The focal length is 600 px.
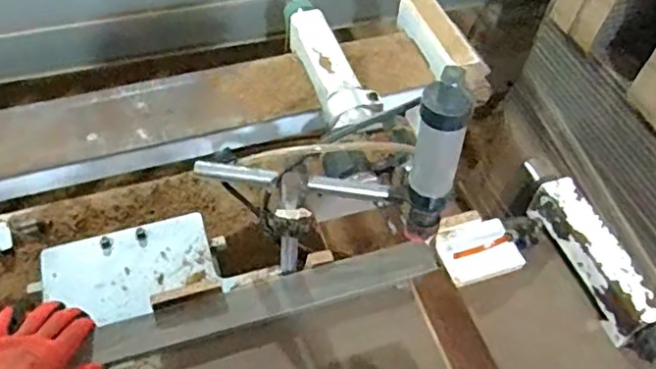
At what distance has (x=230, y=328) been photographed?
2.307 ft

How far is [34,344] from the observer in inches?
23.91

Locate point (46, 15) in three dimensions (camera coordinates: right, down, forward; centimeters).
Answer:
(-62.6, -37.5, 127.7)

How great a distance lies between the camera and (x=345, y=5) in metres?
1.512

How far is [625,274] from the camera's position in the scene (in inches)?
28.11

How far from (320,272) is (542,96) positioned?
2.980 feet

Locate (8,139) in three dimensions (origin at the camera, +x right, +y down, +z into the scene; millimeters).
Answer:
(-494, -69, 893)

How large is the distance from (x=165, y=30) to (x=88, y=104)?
0.562 m

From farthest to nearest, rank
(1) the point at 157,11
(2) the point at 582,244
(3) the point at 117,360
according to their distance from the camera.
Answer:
(1) the point at 157,11
(2) the point at 582,244
(3) the point at 117,360

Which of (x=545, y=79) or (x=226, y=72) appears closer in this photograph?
(x=226, y=72)

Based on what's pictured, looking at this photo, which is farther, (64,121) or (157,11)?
(157,11)

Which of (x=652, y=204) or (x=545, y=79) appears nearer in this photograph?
(x=652, y=204)

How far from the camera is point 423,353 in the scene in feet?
2.343

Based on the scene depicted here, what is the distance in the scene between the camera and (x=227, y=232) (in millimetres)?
1081

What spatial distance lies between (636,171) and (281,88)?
76.1cm

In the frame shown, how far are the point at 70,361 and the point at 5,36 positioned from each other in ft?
2.984

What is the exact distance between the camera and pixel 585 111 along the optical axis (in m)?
1.333

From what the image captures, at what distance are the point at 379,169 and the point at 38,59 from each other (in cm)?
94.9

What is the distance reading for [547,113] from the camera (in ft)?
4.725

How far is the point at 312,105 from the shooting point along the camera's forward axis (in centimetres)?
96.7

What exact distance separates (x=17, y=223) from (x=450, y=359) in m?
0.791

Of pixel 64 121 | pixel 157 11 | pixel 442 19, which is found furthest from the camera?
pixel 157 11

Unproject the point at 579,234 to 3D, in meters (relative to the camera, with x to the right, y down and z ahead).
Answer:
(0.307, 0.060, 0.753)
